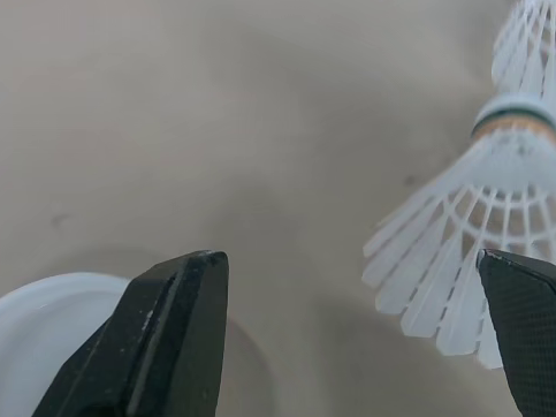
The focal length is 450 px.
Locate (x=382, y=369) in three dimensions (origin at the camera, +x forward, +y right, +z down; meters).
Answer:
(0.116, 0.028, 0.043)

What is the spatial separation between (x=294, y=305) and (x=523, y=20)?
0.459 feet

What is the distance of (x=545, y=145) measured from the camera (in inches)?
5.27

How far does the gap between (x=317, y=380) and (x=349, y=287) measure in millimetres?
28

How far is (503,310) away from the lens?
0.087 m

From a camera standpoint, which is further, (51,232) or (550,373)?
(51,232)

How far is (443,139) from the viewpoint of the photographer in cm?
15.4

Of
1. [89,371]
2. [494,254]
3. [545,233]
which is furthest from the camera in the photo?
[545,233]

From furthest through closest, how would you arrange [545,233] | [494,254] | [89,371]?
1. [545,233]
2. [494,254]
3. [89,371]

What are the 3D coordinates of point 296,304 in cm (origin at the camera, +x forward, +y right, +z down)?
(12.6, 0.5, 2.7)

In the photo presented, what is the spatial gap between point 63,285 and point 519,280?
0.355 ft

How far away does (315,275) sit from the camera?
130 mm

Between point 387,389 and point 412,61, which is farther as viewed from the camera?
point 412,61

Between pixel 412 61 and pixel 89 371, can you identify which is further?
pixel 412 61

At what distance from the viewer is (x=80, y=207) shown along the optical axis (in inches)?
5.51

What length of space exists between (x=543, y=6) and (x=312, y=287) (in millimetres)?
139

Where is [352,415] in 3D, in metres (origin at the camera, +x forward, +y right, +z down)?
(0.111, 0.019, 0.052)

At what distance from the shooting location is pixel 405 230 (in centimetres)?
13.7

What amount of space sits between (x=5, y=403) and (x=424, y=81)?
0.525 ft

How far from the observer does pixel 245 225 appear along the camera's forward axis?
13.7cm

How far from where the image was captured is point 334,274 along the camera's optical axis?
0.428ft

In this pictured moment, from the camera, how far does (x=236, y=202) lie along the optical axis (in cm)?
14.1
